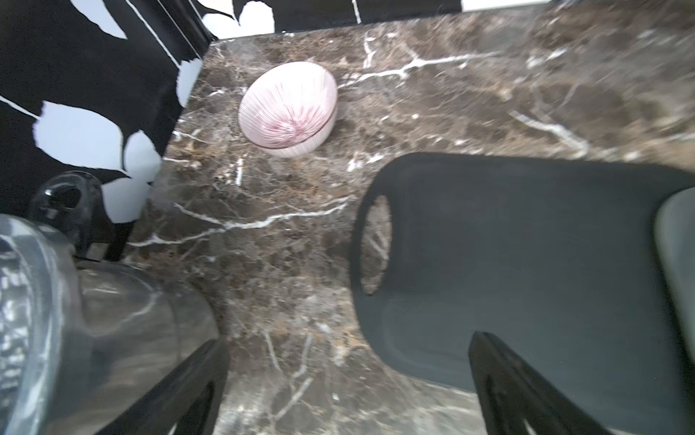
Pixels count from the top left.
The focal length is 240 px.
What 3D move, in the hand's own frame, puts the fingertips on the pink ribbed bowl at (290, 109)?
Measured from the fingertips in gripper coordinates, the pink ribbed bowl at (290, 109) lies 6.8 cm to the left, 5.7 cm up and 27.5 cm forward.
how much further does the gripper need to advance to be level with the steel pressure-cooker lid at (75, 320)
In the pointing direction, the distance still to close between the jaws and the steel pressure-cooker lid at (75, 320) is 3.5 cm.
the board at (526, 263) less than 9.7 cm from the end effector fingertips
Nope
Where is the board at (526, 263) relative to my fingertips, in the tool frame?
The fingertips will meet the board at (526, 263) after a gripper-frame move of 16.8 cm to the right, 5.2 cm down and 11.6 cm forward.
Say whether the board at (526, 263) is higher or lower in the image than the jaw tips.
In the image, the board at (526, 263) appears higher than the jaw tips.
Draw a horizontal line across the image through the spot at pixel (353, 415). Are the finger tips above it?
Yep.
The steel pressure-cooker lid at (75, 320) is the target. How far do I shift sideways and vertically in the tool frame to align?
To line the gripper up with the steel pressure-cooker lid at (75, 320) in its own frame, it should move 15.2 cm to the left and 2.5 cm down.
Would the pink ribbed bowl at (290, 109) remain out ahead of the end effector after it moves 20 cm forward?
Yep
